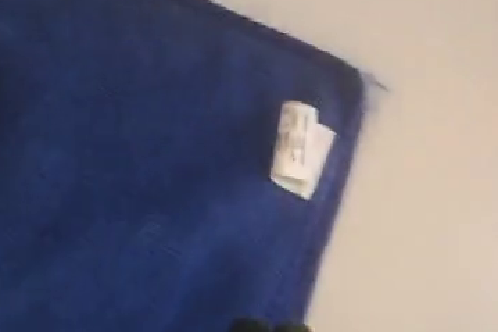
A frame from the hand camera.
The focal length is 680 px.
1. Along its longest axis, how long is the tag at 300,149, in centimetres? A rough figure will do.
3 cm
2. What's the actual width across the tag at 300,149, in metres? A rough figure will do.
0.02 m
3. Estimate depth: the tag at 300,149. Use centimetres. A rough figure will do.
23 cm
